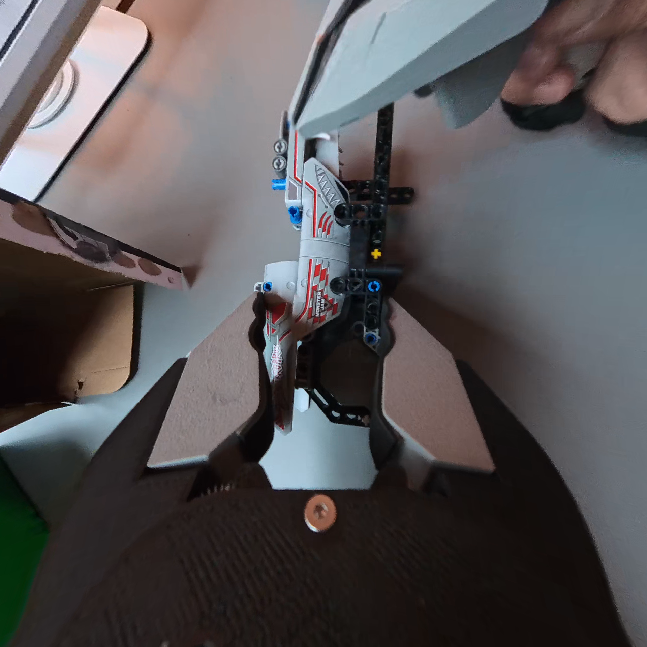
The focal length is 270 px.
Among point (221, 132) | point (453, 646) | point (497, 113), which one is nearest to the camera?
point (453, 646)

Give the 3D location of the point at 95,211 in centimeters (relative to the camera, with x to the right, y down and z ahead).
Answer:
(-20.5, -10.1, 24.5)

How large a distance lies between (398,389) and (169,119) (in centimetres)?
30.7

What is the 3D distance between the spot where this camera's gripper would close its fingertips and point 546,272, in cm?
13.0

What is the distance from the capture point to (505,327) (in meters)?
0.156

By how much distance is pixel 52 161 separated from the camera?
263mm

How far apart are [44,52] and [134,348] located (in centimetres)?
21.1

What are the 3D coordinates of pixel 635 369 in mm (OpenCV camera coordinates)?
(160, 24, 140)

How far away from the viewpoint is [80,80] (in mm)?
275

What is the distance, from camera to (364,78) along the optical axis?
0.073m

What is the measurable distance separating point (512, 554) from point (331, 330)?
101 mm

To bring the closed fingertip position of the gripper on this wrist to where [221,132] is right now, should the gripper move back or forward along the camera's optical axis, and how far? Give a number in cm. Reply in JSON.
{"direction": "forward", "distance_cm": 7.6}

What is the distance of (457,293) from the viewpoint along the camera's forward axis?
6.51 inches

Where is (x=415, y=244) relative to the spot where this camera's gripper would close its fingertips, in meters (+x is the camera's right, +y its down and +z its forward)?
(0.060, -0.036, 0.024)

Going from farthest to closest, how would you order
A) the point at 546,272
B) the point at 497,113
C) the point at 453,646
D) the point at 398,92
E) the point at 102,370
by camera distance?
the point at 102,370, the point at 497,113, the point at 546,272, the point at 398,92, the point at 453,646

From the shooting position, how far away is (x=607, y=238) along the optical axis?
0.152 meters

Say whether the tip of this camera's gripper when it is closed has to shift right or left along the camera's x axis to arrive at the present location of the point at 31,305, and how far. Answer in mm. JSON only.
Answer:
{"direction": "left", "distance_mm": 252}

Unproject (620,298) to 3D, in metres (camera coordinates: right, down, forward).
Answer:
(0.160, -0.014, 0.146)

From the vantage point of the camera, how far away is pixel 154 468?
6.1 cm

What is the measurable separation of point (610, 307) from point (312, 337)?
0.530 feet

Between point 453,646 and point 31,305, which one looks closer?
point 453,646

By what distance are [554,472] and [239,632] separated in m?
0.067

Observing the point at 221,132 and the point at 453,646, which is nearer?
the point at 453,646

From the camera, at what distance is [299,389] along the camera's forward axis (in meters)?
0.144

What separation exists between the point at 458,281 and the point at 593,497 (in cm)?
12.7

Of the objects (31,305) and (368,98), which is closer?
(368,98)

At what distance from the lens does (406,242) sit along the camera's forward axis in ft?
0.582
